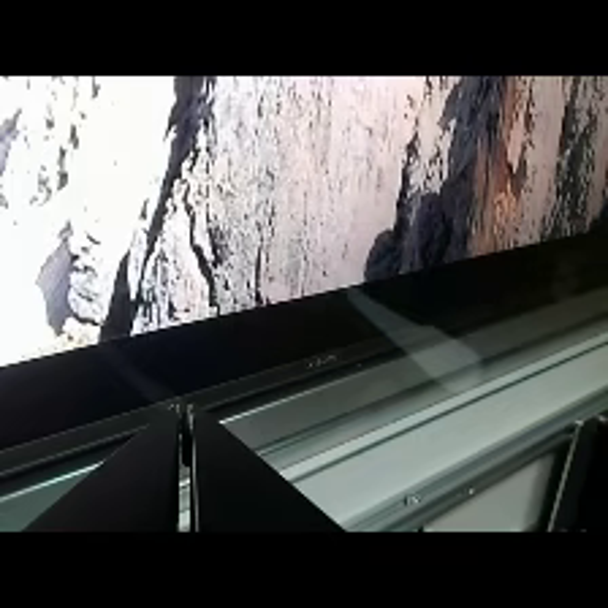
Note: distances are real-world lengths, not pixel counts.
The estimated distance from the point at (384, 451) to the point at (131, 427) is 14.6 centimeters.
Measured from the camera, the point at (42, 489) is 24.6 centimeters away.
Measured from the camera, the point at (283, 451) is 30.4 centimeters away.
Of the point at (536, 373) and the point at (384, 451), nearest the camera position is the point at (384, 451).
